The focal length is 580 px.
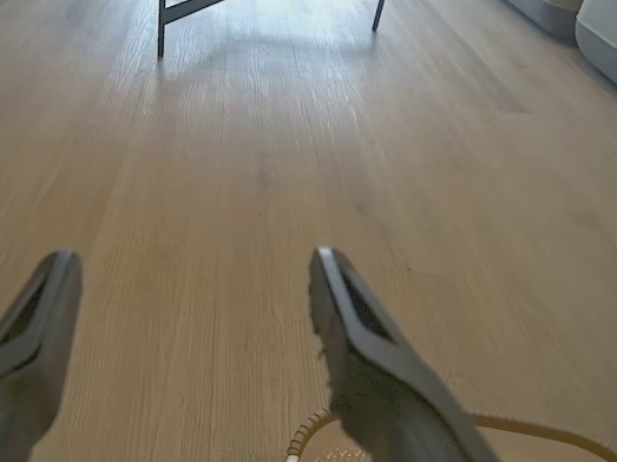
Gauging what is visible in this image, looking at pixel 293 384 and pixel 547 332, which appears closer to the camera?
pixel 293 384

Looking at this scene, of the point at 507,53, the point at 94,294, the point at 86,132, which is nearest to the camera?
the point at 94,294

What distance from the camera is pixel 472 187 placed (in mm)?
1116

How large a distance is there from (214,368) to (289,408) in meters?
0.100

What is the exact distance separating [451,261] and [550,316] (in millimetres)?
152

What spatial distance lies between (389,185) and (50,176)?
1.986ft

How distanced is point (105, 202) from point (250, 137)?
350 millimetres

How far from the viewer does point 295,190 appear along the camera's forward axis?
1.023 meters

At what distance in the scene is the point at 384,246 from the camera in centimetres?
93.7

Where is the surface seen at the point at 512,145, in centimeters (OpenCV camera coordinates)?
(41.5, -18.0, 126.8)

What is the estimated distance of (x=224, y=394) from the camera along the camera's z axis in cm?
67.3

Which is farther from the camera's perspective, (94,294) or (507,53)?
(507,53)

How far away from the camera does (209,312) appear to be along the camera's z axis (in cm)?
76.6

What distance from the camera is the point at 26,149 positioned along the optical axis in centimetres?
99.4

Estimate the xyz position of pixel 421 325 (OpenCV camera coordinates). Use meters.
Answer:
(0.145, 0.125, 0.811)

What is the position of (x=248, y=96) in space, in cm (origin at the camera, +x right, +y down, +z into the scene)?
(-13.7, -30.4, 128.0)

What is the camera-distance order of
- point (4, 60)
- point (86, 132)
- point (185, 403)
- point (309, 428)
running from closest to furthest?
point (309, 428) < point (185, 403) < point (86, 132) < point (4, 60)

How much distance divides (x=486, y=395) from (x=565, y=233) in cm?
41.7

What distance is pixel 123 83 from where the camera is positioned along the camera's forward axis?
125.2cm

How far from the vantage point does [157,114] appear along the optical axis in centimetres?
116.2

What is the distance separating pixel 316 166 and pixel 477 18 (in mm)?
1168

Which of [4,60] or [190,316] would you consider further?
[4,60]

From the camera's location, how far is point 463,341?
0.806 meters
